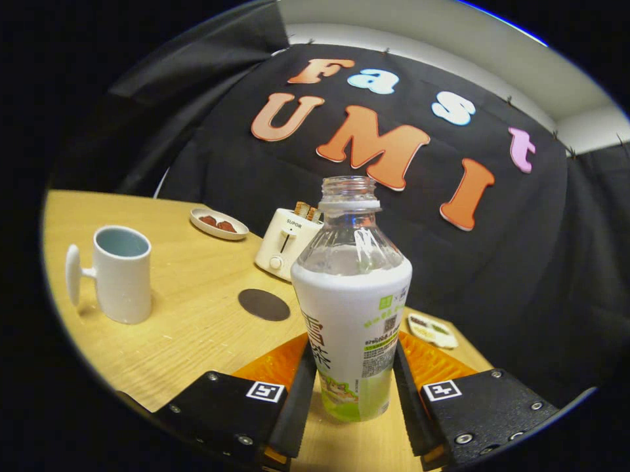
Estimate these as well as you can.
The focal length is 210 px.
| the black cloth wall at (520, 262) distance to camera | 21.1 in |
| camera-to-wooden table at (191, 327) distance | 7.8 in |
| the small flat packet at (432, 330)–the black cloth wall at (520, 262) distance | 20.7 in |
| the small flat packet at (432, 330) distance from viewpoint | 17.0 in |
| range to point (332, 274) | 3.2 in |
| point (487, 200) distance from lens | 22.9 in |
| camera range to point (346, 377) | 3.7 in |
